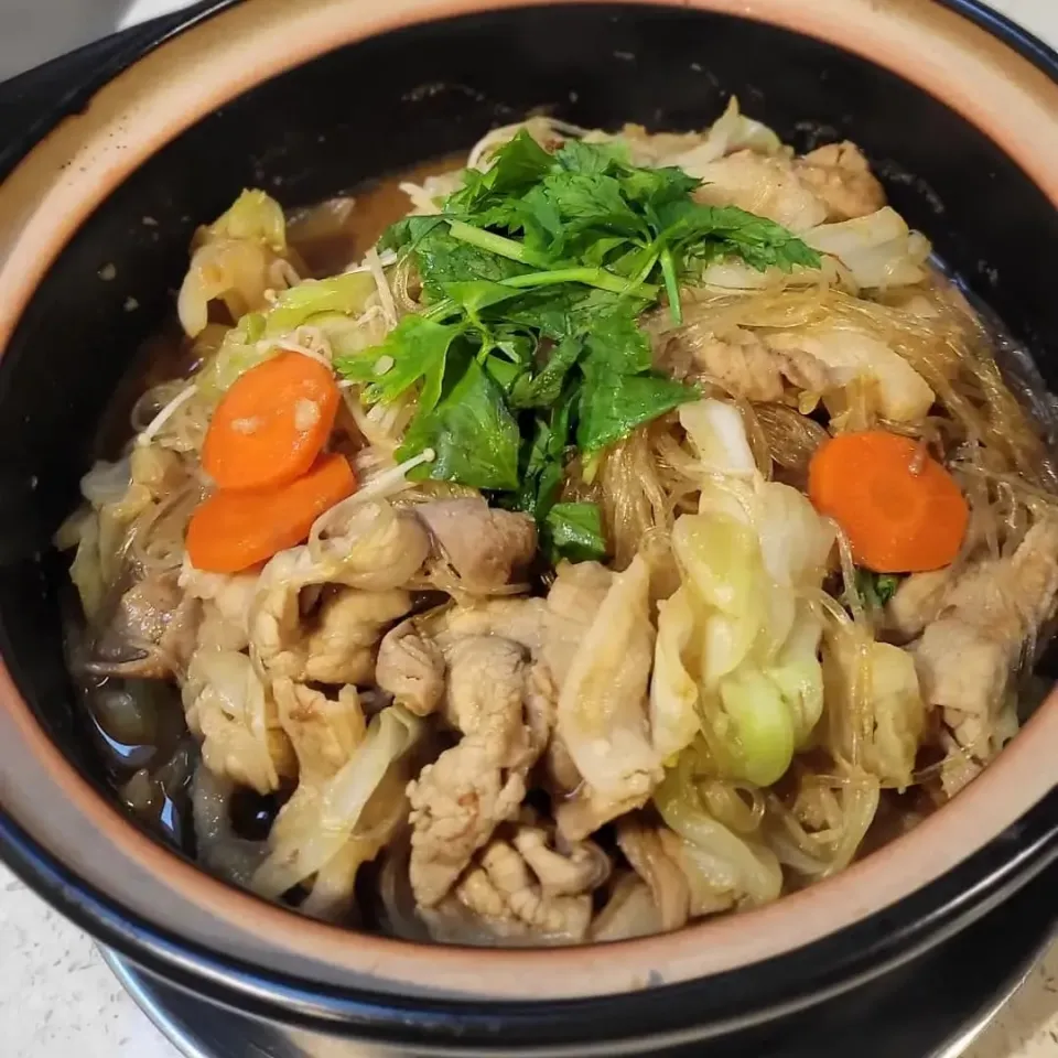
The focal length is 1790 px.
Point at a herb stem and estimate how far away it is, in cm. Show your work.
Pixel: (584, 279)
Edges: (500, 280), (657, 288)
Size in the image = sqrt((657 - 500)**2 + (288 - 280)**2) = 157 px
True size ~ 3.1 cm
Distance from the camera = focal length * true size / size in the image = 1790 * 3.1 / 157 = 35.3 cm
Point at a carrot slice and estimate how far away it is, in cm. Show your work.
Pixel: (263, 518)
Edges: (189, 556), (354, 476)
Size in the image = sqrt((354 - 189)**2 + (556 - 476)**2) = 183 px
True size ~ 3.6 cm
Distance from the camera = focal length * true size / size in the image = 1790 * 3.6 / 183 = 35.2 cm
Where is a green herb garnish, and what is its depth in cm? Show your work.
Pixel: (550, 320)
Edges: (428, 475), (662, 171)
Size in the image = sqrt((662 - 428)**2 + (475 - 171)**2) = 384 px
True size ~ 7.6 cm
Distance from the camera = focal length * true size / size in the image = 1790 * 7.6 / 384 = 35.4 cm
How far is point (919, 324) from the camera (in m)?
0.37
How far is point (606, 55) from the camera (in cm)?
41.6
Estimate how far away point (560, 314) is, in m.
0.35
